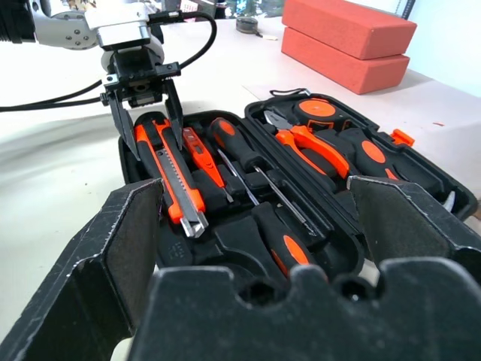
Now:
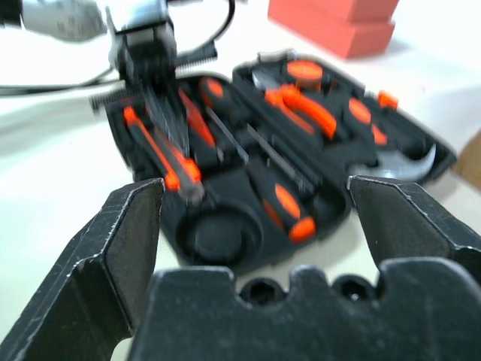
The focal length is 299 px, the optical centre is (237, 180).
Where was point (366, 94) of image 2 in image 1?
[380, 133]
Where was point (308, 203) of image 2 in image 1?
[318, 253]
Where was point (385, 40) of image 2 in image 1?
[400, 76]
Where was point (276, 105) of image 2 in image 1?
[288, 146]
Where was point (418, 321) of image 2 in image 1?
on the gripper
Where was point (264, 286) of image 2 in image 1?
on the gripper
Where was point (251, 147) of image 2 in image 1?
[261, 190]
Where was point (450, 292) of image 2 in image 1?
on the gripper
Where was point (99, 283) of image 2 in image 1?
on the gripper
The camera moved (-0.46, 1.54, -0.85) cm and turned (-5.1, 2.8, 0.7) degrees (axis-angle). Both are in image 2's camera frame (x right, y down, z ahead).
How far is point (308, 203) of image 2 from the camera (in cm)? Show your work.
In image 1: (318, 253)
Lens distortion: small
With the camera's turn undone = (318, 253) rotated by (5.1, -2.8, -0.7) degrees = (302, 224)
Disparity in y = 224 - 203 = 21 px
Pixels from centre = 224 - 180 = 44 px
Depth = (focal length · move down - pixels from centre · move ahead) / disparity = (299 · 1.54 - 44 · (-0.85)) / 21 = (460.46 - (-37.4)) / 21 = 497.86 / 21 = 23.7 cm
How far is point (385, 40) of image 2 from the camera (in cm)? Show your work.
In image 1: (400, 76)
Lens distortion: small
With the camera's turn undone = (400, 76) rotated by (5.1, -2.8, -0.7) degrees = (385, 46)
Disparity in y = 46 - 40 = 6 px, too small to triangulate
Depth ≈ 54.7 cm
